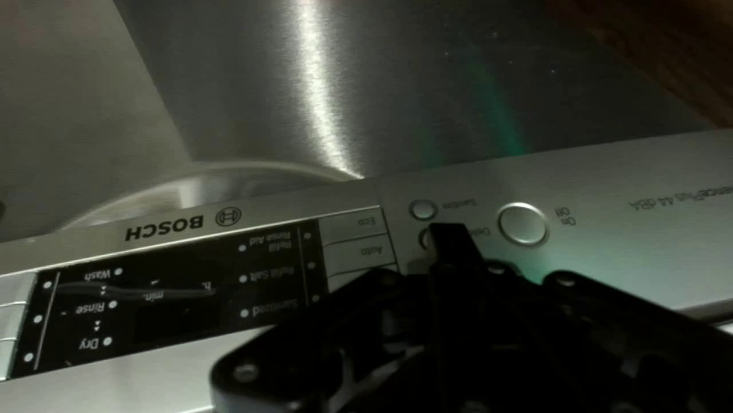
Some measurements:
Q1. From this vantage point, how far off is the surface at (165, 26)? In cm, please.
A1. About 39.5 cm

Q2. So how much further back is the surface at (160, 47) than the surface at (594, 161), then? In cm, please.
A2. About 15.0 cm

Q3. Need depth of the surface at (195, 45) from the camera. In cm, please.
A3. About 36.1 cm

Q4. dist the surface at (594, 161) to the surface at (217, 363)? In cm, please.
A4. About 19.9 cm

